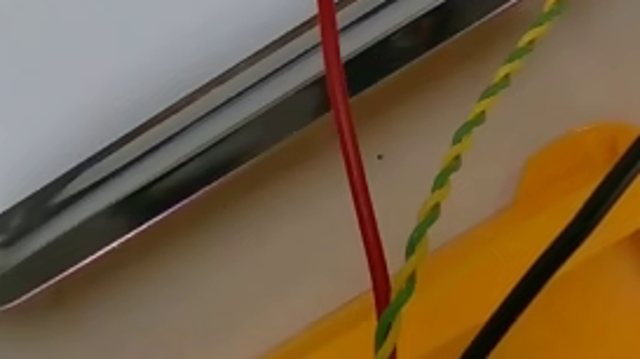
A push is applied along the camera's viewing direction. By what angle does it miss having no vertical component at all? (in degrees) 72
